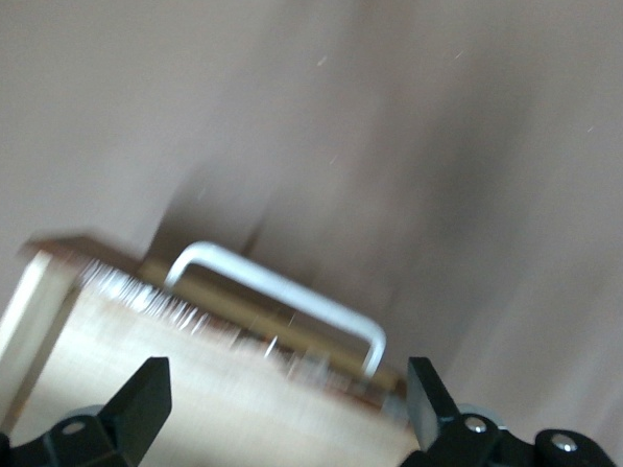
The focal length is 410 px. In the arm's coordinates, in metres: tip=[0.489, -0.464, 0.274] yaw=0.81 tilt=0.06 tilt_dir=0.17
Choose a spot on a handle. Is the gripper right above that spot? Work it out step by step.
Handle: at (289, 295)
Where the gripper would land: (291, 246)
Error right in the picture ≈ -0.002 m
Error up in the picture ≈ -0.014 m
Picture right, in the arm's axes = (cos(yaw), sin(yaw)) = (cos(0.81), sin(0.81)) = (0.689, 0.724)
Picture up, in the arm's axes = (-sin(yaw), cos(yaw)) = (-0.724, 0.689)
Move = error right * picture right + error up * picture up = -0.002 * (0.689, 0.724) + (-0.014) * (-0.724, 0.689) = (0.009, -0.011) m
New position = tip + move = (0.489, -0.464) + (0.009, -0.011) = (0.498, -0.475) m
Distance to move = sqrt(0.009^2 + (-0.011)^2) = 0.014 m
Lined up (within 0.02 m)? 0.014 < 0.02, so yes
